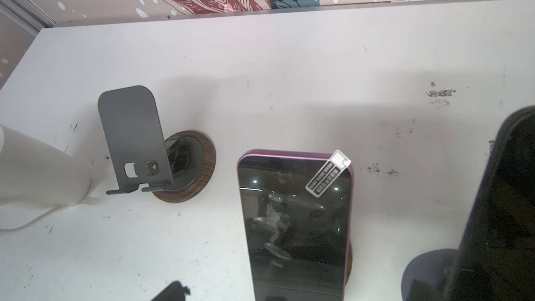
1. To get to the small striped sticker, what vertical direction in the photo does the purple-edged phone need to move in?
up
2. Horizontally in the image, which side of the small striped sticker is the gripper on?
left
